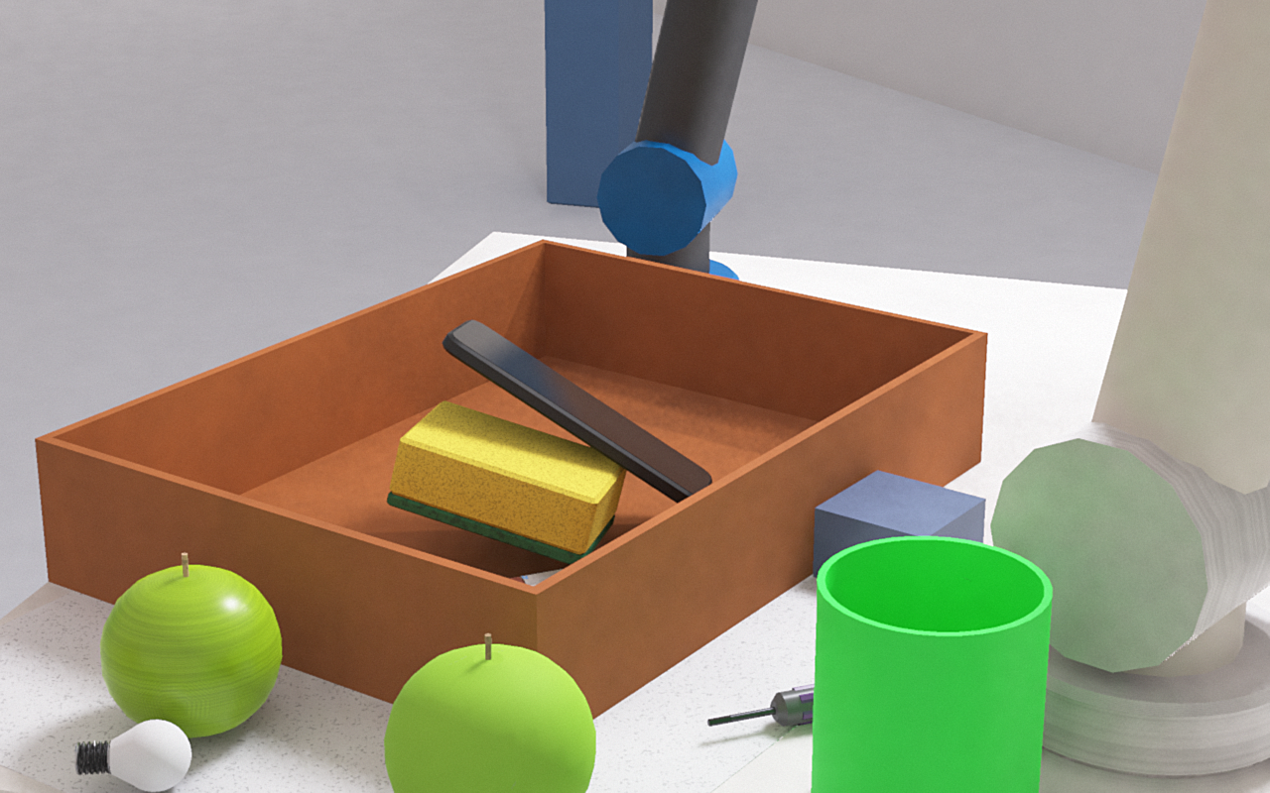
**Compute the norm of the vector from the sponge at x=506, y=483 to the phone at x=575, y=410. I need it in inches. Answer in JSON.**
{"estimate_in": 2.4}

**Compute the norm of the vector from the bulb at x=139, y=756 to the spot at pixel x=217, y=625. I need it in inches. Answer in JSON.**
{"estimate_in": 2.5}

**Compute the norm of the vector from the spot at pixel x=110, y=445 to the mug at x=930, y=681. I need it in inches. Answer in JSON.**
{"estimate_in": 18.5}

**Compute the norm of the vector from the spot at pixel x=226, y=691 to the spot at pixel x=260, y=339. I need it in inches. Answer in JSON.**
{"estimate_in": 96.6}

**Compute the norm of the vector from the spot at pixel x=255, y=515 to the spot at pixel x=1217, y=227. I need it in inches. Answer in JSON.**
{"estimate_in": 17.1}

**the depth at the spot at pixel x=260, y=339 in inches? Answer in JSON.**
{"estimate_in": 134.2}

